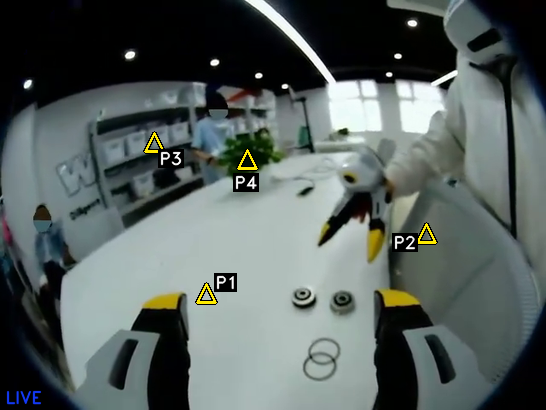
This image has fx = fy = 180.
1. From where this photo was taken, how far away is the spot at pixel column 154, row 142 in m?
1.76
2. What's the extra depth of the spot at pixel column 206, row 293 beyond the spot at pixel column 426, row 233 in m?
0.07
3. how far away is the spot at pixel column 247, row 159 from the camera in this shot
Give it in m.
0.87
